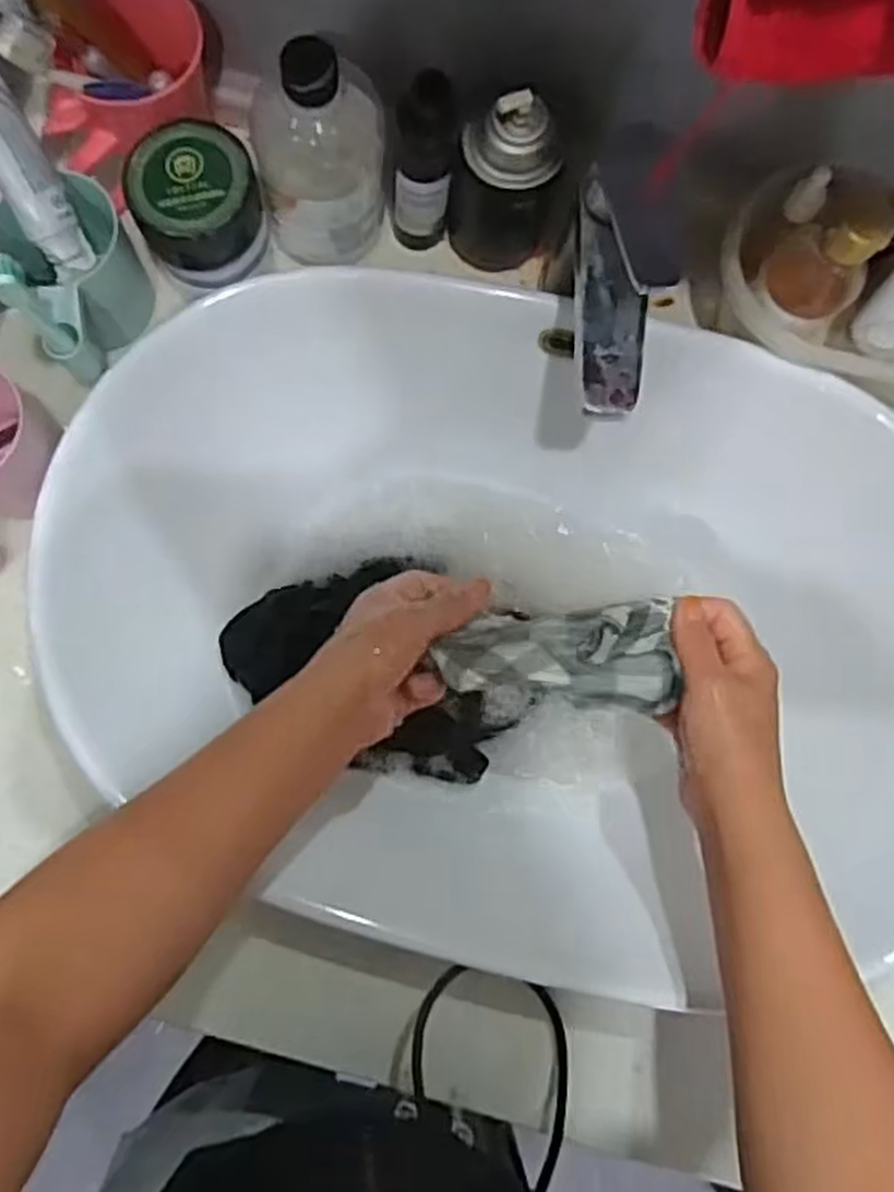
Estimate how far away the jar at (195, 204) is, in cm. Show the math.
Edges: (195, 120), (195, 288)
Physical size ≈ 10.3 cm
Apparent size = 288 − 120 = 168 px
Focal length ≈ 870 px
Distance from the camera = focal length × physical size / apparent size = 870 × 10.3 / 168 = 53.3 cm
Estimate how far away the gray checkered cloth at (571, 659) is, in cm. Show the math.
Edges: (440, 675), (677, 657)
Physical size ≈ 13.4 cm
Apparent size = √((677 − 440)² + (675 − 657)²) = 238 px
Distance from the camera = focal length × physical size / apparent size = 870 × 13.4 / 238 = 49.0 cm
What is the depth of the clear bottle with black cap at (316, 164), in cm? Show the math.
Edges: (317, 35), (316, 266)
Physical size ≈ 13.9 cm
Apparent size = √((317 − 316)² + (266 − 35)²) = 231 px
Distance from the camera = focal length × physical size / apparent size = 870 × 13.9 / 231 = 52.4 cm
